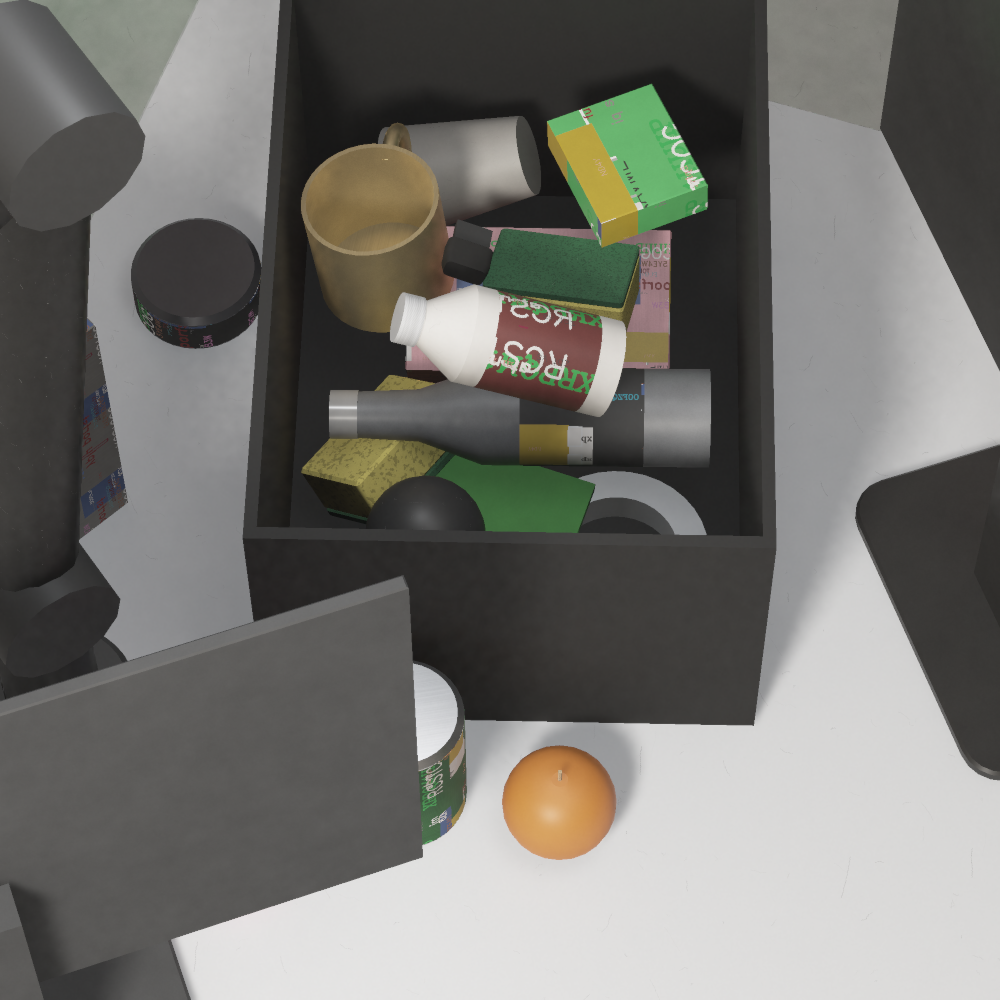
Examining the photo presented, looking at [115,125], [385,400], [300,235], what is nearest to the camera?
[115,125]

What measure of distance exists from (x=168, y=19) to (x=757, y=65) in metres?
1.312

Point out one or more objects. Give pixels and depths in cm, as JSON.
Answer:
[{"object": "sponge", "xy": [567, 272], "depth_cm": 217.7}]

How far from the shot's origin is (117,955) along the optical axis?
195.6cm

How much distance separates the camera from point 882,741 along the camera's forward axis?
218.5 centimetres

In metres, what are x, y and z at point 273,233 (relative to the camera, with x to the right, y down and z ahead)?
(-0.134, -0.158, 2.111)

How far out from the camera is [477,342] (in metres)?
2.075

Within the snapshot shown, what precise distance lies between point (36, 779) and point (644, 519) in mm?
609

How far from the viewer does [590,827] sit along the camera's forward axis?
210.4 centimetres

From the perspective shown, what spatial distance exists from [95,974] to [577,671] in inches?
13.25

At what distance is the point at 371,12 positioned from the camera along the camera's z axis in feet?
7.295

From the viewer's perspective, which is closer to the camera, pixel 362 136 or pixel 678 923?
pixel 678 923

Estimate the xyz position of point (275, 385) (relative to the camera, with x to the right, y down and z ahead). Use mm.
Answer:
(-134, -68, 2125)

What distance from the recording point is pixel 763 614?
206.8 centimetres

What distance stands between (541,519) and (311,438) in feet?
0.562

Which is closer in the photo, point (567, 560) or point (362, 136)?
point (567, 560)

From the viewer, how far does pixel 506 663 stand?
2.128 metres

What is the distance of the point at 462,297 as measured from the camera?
2.087 meters
